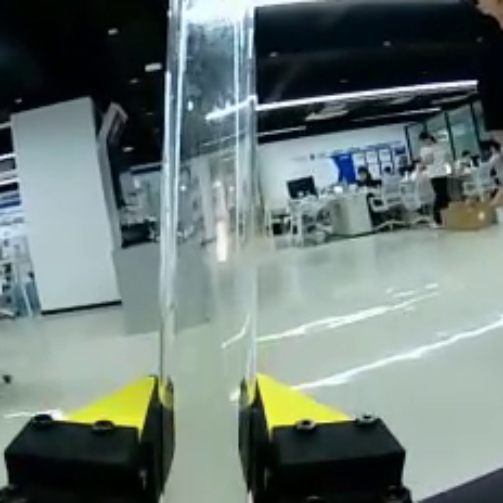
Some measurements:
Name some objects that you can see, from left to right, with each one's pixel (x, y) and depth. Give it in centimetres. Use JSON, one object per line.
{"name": "white office chair", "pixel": [311, 217], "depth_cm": 550.2}
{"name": "white desk", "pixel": [350, 211], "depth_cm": 548.0}
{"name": "white office chair", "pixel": [417, 196], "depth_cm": 538.2}
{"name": "white office chair", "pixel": [471, 185], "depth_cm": 528.1}

